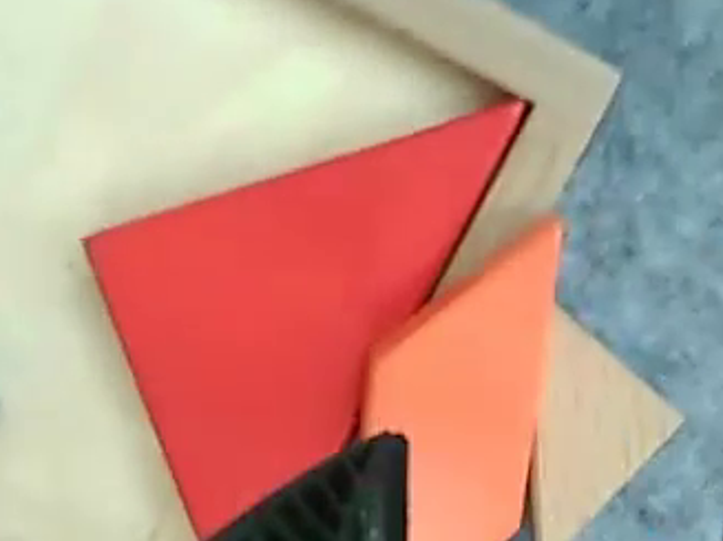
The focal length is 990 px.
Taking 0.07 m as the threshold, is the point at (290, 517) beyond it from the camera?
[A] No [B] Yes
[B] Yes

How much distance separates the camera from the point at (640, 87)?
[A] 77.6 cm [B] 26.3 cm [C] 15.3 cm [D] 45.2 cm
[C] 15.3 cm

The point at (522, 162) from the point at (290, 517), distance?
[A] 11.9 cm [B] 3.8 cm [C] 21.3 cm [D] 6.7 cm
[D] 6.7 cm

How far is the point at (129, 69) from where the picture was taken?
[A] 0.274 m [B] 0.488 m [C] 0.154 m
[C] 0.154 m

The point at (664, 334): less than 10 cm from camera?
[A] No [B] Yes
[A] No

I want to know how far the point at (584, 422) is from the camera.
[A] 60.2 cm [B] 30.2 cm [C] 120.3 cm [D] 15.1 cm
[D] 15.1 cm

